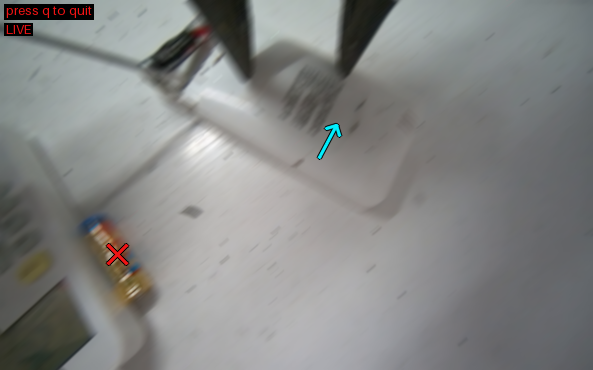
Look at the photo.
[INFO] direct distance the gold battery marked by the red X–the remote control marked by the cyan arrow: 11.1 cm
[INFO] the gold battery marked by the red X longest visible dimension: 4.1 cm
